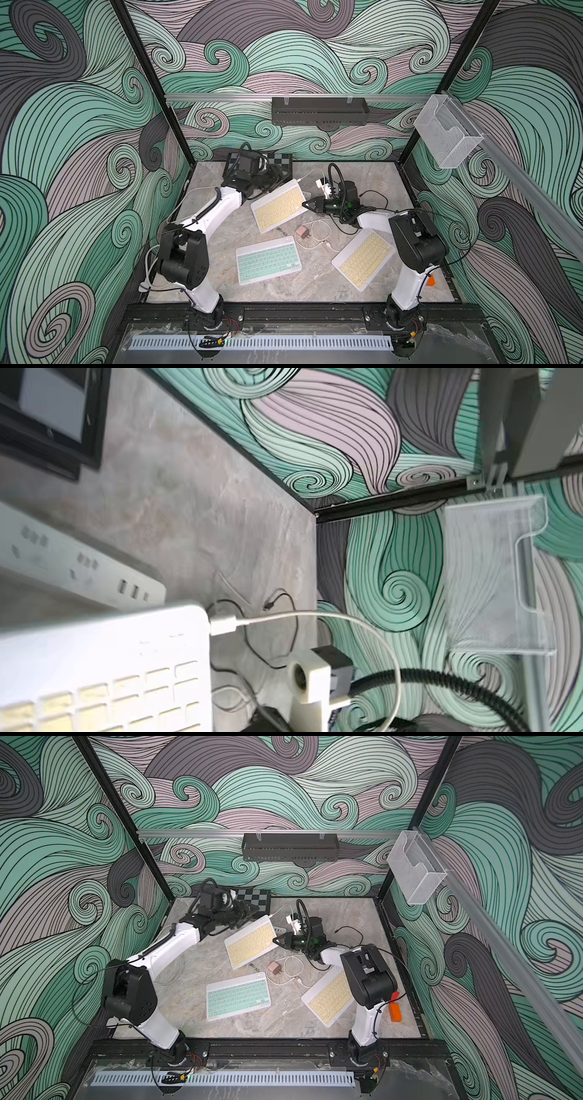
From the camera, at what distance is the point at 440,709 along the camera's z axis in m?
0.644

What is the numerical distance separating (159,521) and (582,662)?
754 mm

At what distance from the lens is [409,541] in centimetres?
74.6

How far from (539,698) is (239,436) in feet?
2.305

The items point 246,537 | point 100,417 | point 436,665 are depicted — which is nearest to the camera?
point 100,417

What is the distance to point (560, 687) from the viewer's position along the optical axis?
568 mm

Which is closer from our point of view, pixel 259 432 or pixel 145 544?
pixel 145 544

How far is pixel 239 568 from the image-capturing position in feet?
1.538

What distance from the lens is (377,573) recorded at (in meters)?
0.763

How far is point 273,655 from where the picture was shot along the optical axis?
1.701 ft

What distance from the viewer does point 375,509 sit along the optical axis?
78.5cm

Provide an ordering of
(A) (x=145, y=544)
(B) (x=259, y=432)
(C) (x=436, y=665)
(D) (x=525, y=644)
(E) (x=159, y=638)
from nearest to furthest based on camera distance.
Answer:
(E) (x=159, y=638) → (A) (x=145, y=544) → (B) (x=259, y=432) → (D) (x=525, y=644) → (C) (x=436, y=665)

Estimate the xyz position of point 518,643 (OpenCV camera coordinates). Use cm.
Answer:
(42.2, 16.9, 57.9)

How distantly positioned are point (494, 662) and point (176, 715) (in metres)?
0.671

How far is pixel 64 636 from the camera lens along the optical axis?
0.451ft

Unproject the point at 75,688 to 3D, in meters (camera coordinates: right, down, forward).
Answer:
(-0.119, 0.072, 0.141)

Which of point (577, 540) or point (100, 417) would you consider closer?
point (100, 417)

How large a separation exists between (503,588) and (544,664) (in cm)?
14.6

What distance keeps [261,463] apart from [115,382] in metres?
0.325

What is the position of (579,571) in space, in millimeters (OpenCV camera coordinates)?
(527, 43, 596)

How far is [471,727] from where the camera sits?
2.018ft

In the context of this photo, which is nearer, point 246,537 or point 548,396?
point 548,396

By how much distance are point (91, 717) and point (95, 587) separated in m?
0.125
